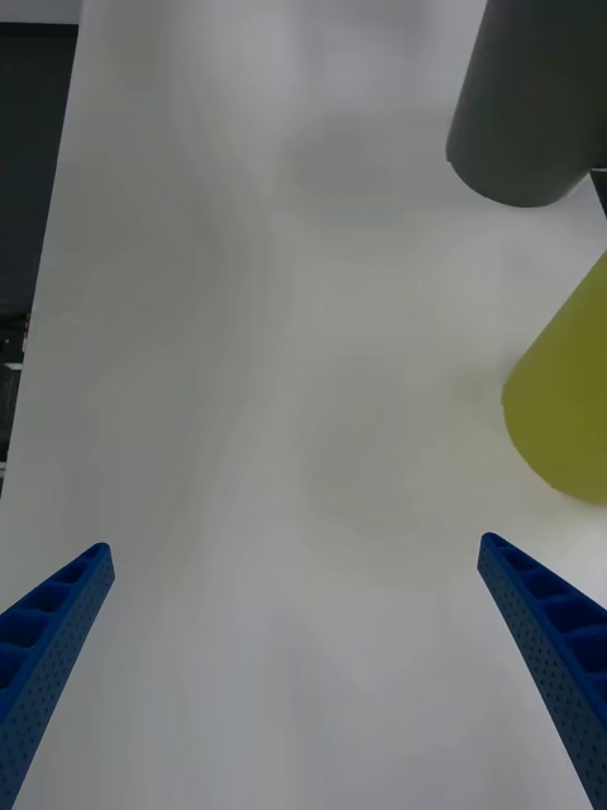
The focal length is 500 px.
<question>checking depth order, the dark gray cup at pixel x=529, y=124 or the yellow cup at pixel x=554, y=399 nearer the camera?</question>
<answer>the yellow cup</answer>
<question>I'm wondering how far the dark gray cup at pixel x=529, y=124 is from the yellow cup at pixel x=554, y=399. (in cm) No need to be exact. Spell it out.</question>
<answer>twenty-eight centimetres</answer>
